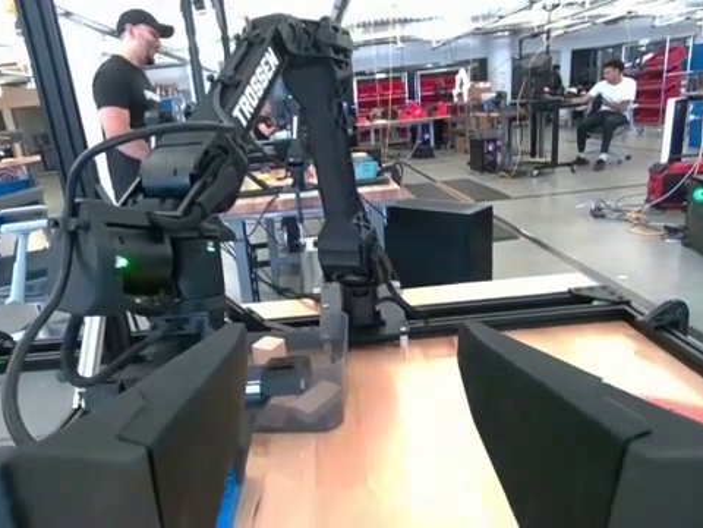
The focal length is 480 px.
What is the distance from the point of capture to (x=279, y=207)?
1.831 metres

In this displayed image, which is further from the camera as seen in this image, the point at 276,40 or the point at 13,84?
the point at 13,84

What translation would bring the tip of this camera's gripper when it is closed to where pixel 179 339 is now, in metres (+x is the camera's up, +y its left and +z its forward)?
(-0.038, 0.129, 0.228)

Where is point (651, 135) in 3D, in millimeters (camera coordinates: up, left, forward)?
(1417, -3292, 5409)

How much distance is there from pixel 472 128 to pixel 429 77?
2.352 feet

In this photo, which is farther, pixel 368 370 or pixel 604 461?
pixel 368 370

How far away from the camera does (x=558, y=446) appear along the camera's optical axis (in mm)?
74

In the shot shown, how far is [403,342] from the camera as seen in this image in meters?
0.650

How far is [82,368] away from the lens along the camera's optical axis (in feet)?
1.907

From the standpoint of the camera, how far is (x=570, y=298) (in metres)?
0.718

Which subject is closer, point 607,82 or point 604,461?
point 604,461

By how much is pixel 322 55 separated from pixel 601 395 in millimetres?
505

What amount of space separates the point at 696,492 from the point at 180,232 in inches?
13.16

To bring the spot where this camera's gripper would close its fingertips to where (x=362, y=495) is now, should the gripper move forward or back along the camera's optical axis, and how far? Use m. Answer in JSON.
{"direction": "forward", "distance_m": 0.302}

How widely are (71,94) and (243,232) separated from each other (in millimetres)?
1367

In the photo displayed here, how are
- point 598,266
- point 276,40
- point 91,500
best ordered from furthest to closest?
point 598,266 > point 276,40 > point 91,500

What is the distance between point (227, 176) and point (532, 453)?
324 millimetres

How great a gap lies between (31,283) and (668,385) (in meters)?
2.487

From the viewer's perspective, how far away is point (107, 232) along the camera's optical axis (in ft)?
0.997

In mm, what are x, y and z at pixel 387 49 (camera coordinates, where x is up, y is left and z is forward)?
(2236, -363, 4922)

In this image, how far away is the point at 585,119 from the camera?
505.3cm

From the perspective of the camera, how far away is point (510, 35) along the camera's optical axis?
16.269ft

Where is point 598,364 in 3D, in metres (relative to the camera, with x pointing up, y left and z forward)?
(-0.118, -0.289, 0.576)

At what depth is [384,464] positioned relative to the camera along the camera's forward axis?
44.5 centimetres

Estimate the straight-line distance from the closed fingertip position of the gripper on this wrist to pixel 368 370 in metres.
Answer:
0.506

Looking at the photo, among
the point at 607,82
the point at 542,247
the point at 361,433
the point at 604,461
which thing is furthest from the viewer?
the point at 607,82

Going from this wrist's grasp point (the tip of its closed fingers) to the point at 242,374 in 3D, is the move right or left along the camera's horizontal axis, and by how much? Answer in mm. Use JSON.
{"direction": "left", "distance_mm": 25}
